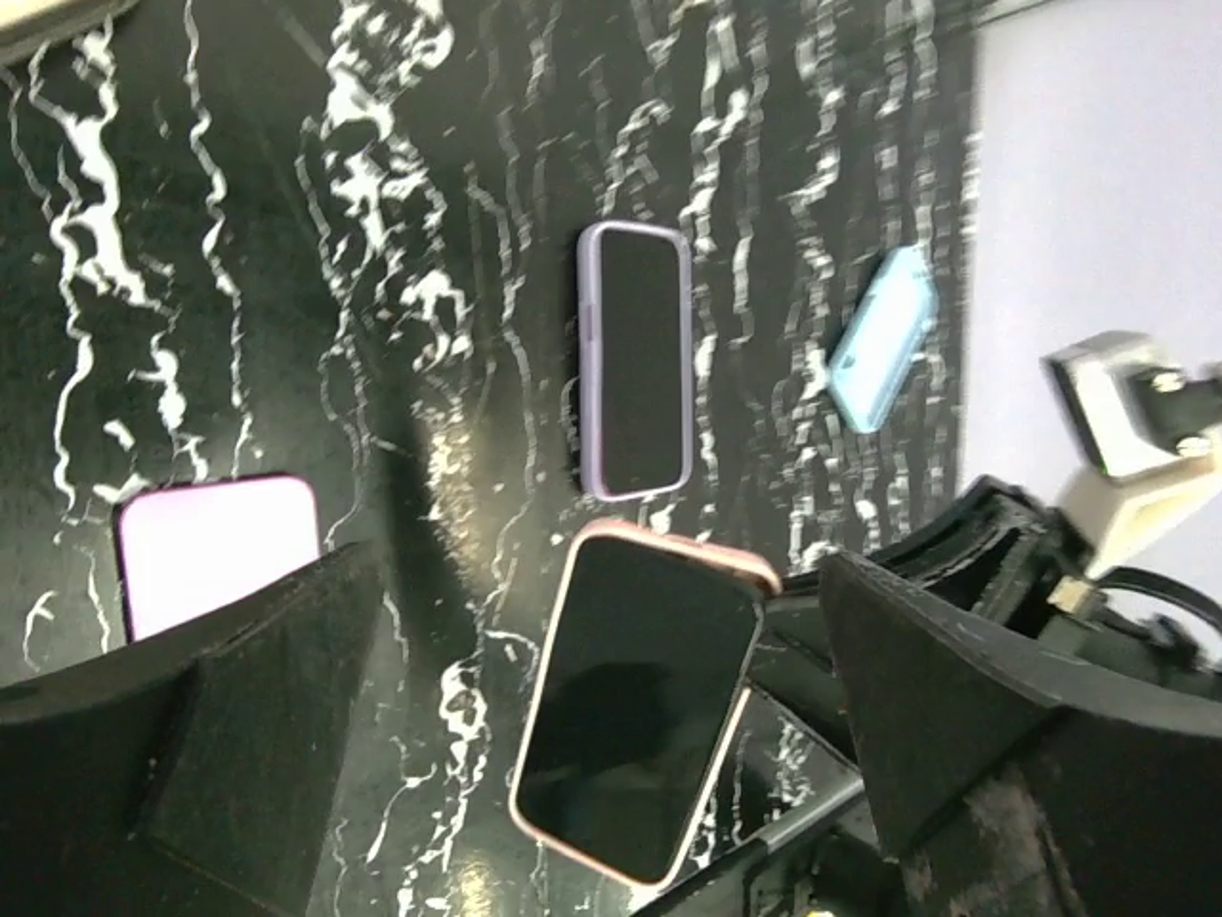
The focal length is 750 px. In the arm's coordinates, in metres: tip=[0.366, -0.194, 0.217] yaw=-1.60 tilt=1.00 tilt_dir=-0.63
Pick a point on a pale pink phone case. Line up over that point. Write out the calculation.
Pale pink phone case: at (205, 545)
Where the gripper would land: (269, 470)
Gap right in the image ≈ -0.026 m
Gap up in the image ≈ -0.028 m
Image right, in the arm's axes = (cos(yaw), sin(yaw)) = (cos(-1.60), sin(-1.60)) = (-0.029, -1.000)
Image up, in the arm's axes = (-sin(yaw), cos(yaw)) = (1.000, -0.029)
Move = gap right × image right + gap up × image up = -0.026 × (-0.029, -1.000) + (-0.028) × (1.000, -0.029) = (-0.027, 0.027) m
Target = tip + move = (0.366, -0.194) + (-0.027, 0.027) = (0.339, -0.167) m
Distance to move = √((-0.027)² + 0.027²) = 0.038 m
Lined up before the move (within 0.02 m)? 0.038 ≥ 0.02, so no
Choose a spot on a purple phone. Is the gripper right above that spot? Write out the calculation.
Purple phone: at (634, 266)
Where the gripper would land: (269, 470)
Gap right in the image ≈ 0.193 m
Gap up in the image ≈ 0.103 m
Image right, in the arm's axes = (cos(yaw), sin(yaw)) = (cos(-1.60), sin(-1.60)) = (-0.029, -1.000)
Image up, in the arm's axes = (-sin(yaw), cos(yaw)) = (1.000, -0.029)
Move = gap right × image right + gap up × image up = 0.193 × (-0.029, -1.000) + 0.103 × (1.000, -0.029) = (0.097, -0.196) m
Target = tip + move = (0.366, -0.194) + (0.097, -0.196) = (0.463, -0.390) m
Distance to move = √(0.097² + (-0.196)²) = 0.219 m
Lined up (within 0.02 m)? 0.219 ≥ 0.02, so no
